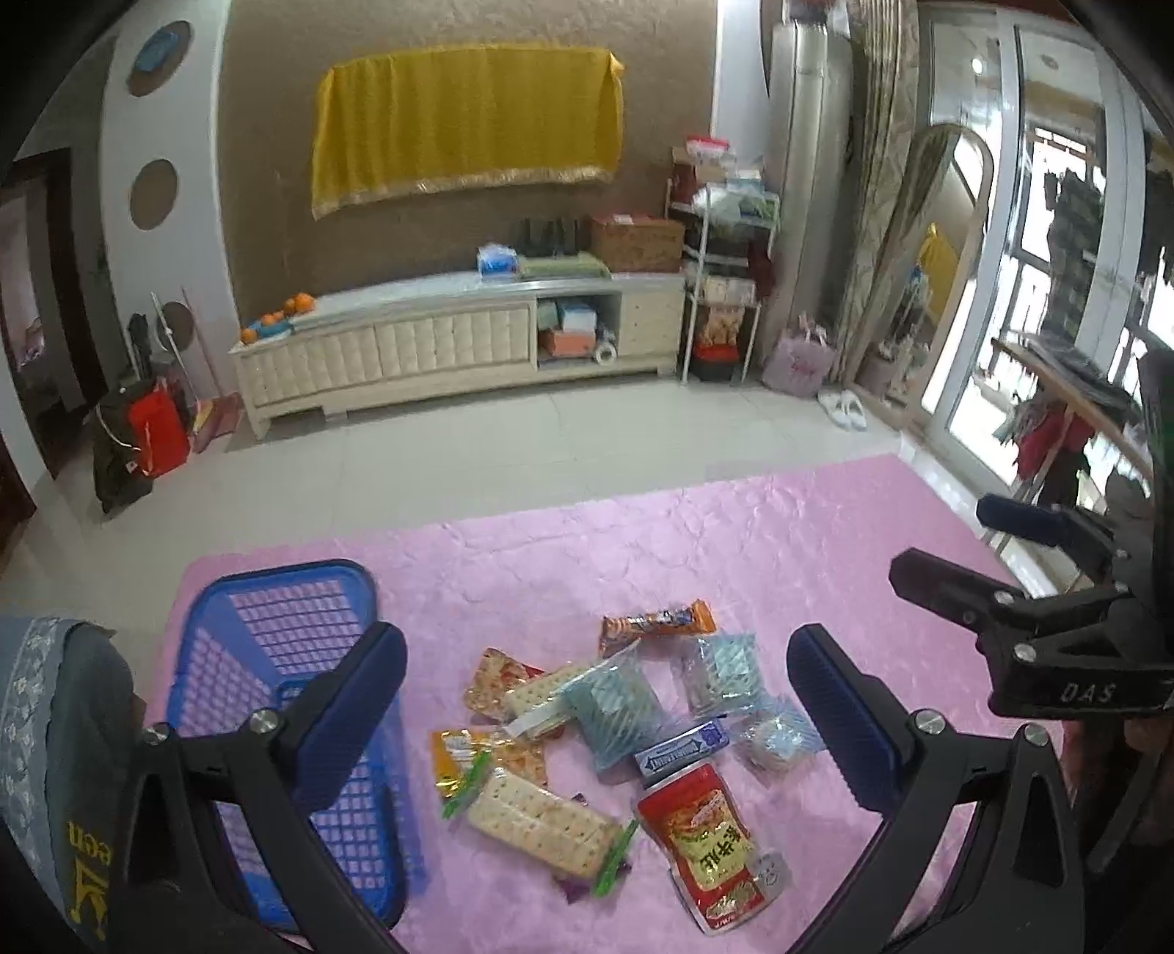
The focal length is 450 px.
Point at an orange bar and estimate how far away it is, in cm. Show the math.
Location: (657, 624)
Edge pixels: (598, 638), (711, 613)
Span in pixels = √((711 − 598)² + (638 − 613)²) = 116 px
Physical span ≈ 10.4 cm
Depth = focal length × physical span / span in pixels = 450 × 10.4 / 116 = 40.3 cm
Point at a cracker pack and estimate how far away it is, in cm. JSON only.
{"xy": [544, 815], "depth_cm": 25.1}
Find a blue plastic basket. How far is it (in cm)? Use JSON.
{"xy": [243, 632], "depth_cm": 27.6}
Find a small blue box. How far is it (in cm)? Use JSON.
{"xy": [683, 745], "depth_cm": 29.5}
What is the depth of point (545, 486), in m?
1.218
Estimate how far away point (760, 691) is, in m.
0.329
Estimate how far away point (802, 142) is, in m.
1.185
